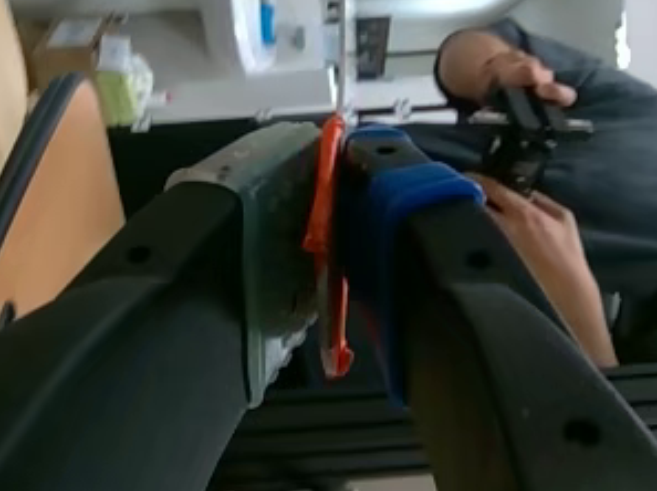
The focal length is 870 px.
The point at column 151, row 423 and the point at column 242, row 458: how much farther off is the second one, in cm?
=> approximately 71.8cm
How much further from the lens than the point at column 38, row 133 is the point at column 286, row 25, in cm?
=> approximately 192.8cm
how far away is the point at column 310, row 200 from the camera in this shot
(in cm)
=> approximately 11.0cm
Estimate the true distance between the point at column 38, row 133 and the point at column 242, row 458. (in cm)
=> approximately 34.7cm
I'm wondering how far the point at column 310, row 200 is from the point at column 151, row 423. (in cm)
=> approximately 3.7cm
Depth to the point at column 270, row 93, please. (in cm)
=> approximately 240.6cm
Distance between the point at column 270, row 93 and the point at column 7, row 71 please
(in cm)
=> approximately 187.2cm
